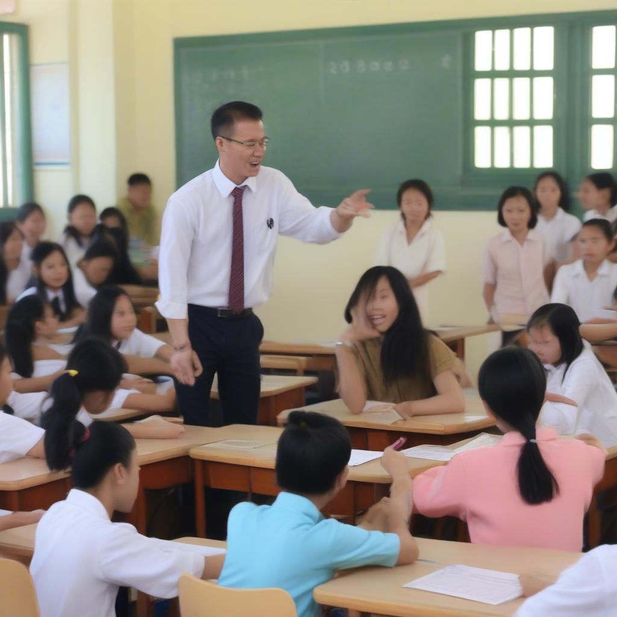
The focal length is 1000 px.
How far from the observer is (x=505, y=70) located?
659 cm

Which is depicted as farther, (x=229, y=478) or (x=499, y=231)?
(x=499, y=231)

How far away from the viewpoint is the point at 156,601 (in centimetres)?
282

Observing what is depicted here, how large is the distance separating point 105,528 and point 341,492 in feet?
3.01

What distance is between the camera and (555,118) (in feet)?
21.3

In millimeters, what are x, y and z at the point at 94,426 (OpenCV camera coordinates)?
(-511, 283, 2393)

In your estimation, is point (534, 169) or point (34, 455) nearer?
point (34, 455)

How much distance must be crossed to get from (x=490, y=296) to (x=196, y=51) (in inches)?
117

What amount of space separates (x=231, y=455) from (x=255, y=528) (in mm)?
1065

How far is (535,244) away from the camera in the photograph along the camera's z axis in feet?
20.1

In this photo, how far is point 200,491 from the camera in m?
3.26

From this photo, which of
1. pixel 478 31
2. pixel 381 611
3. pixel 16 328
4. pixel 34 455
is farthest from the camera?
pixel 478 31

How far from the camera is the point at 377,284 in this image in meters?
3.77

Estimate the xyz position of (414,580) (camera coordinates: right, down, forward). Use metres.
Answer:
(0.22, 0.56, 2.06)

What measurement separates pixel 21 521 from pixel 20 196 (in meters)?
5.41

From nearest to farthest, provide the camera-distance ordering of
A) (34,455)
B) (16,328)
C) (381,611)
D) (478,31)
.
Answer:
(381,611) < (34,455) < (16,328) < (478,31)

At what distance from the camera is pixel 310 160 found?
7.18 m

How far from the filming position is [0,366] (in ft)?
10.0

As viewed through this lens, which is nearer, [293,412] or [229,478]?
[293,412]

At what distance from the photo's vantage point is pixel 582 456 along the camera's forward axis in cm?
247

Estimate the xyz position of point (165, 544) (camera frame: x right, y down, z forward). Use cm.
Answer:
(-33, 55, 232)

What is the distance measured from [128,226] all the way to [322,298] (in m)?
1.51

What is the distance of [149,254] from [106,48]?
67.5 inches
